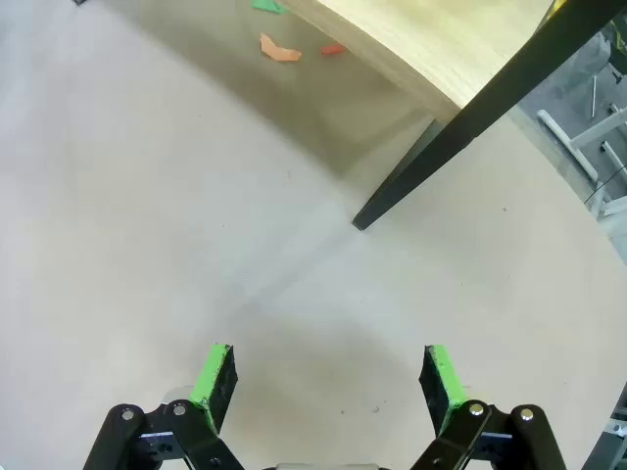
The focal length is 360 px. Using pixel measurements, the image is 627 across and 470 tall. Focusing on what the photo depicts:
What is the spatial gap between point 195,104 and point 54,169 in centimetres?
14.8

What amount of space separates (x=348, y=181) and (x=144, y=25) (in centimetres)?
27.2

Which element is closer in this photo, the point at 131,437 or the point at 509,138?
the point at 131,437

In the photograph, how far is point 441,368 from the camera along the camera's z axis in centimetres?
11.2

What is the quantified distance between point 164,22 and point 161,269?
254 mm

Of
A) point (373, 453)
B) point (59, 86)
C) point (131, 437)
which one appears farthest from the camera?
point (59, 86)

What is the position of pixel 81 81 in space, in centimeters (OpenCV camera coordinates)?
(-22.7, -16.7, 28.4)

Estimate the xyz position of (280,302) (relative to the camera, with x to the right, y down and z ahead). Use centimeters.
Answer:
(-1.8, 3.9, 24.8)

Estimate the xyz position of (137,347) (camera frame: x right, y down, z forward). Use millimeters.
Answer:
(-127, 76, 242)

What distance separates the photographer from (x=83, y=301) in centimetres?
24.8

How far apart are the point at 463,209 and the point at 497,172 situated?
49 mm

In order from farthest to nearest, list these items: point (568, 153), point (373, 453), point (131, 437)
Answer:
point (568, 153)
point (373, 453)
point (131, 437)

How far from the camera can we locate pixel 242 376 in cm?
23.9

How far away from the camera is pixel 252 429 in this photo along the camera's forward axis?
9.14 inches

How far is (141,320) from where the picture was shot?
9.67 inches

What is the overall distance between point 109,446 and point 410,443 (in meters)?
0.22

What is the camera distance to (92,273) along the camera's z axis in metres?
0.25

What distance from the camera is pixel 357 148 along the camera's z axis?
10.51 inches

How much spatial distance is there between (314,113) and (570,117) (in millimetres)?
1548

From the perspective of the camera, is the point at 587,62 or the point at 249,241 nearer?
the point at 249,241

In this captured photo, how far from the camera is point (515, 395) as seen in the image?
23.1 cm

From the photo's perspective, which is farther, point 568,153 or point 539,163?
point 568,153

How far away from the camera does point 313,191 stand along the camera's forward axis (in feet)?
0.86
